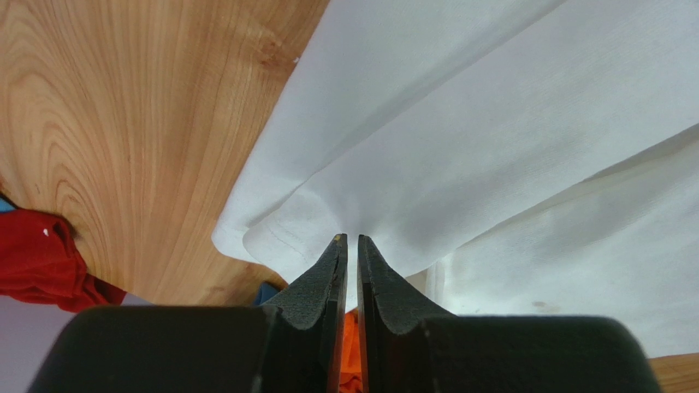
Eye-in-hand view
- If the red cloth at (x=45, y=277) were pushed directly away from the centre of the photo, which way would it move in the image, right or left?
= left
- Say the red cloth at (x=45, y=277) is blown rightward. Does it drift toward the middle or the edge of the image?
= the middle
